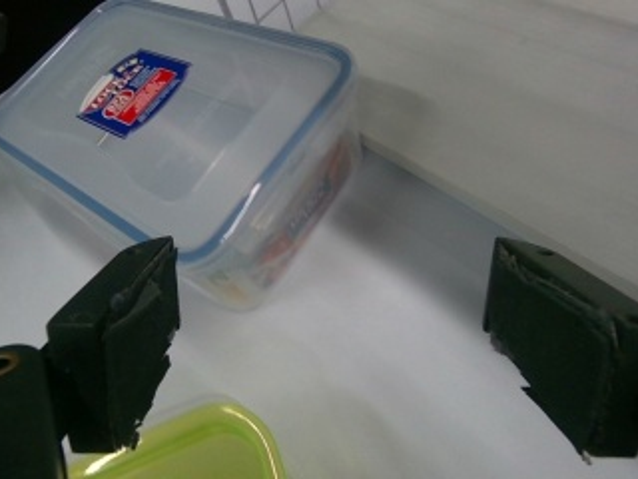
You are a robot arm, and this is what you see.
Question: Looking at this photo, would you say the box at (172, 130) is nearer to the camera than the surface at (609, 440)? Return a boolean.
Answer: false

